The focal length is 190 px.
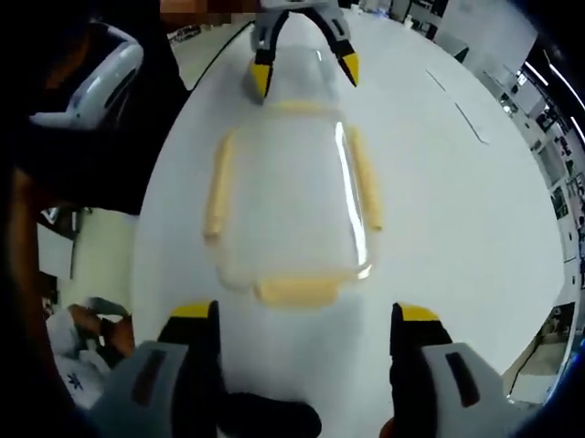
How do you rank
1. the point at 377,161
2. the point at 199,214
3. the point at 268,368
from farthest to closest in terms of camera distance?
the point at 377,161, the point at 199,214, the point at 268,368

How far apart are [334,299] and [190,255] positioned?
13.6 cm

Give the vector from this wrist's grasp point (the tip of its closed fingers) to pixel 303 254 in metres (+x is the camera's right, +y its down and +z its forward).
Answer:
(-0.011, -0.028, 0.033)

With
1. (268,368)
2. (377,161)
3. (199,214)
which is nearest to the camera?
(268,368)

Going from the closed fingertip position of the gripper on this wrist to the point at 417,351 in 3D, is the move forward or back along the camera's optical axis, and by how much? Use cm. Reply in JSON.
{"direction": "back", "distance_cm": 7.2}

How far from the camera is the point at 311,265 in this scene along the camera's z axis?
0.517 feet

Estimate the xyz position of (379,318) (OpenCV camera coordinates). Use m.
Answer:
(0.067, 0.084, 0.143)

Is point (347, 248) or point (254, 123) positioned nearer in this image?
point (347, 248)

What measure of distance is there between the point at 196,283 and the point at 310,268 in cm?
10.3

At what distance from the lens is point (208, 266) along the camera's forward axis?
155 millimetres

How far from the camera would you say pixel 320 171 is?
0.190 metres

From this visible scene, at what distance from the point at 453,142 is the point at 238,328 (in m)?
0.387

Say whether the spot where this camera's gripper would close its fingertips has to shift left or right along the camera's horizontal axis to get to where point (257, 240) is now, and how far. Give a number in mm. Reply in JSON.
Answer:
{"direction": "left", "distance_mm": 50}

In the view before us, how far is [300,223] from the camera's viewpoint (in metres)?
0.170

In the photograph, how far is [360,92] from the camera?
24.9 cm

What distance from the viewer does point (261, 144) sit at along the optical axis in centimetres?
20.0

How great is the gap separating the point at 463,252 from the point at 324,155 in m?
0.198

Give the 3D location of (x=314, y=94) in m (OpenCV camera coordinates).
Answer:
(0.019, -0.189, 0.240)

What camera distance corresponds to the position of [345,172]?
19.1 cm

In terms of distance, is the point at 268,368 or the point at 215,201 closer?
the point at 268,368

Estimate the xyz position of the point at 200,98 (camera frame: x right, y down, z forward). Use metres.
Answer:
(-0.171, -0.209, 0.242)

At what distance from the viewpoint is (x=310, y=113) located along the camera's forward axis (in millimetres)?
222

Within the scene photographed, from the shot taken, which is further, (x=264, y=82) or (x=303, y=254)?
(x=264, y=82)

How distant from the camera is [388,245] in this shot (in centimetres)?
16.6

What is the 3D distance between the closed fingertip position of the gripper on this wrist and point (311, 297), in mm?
22

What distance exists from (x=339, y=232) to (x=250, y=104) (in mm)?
214

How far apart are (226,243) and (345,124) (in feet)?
0.642
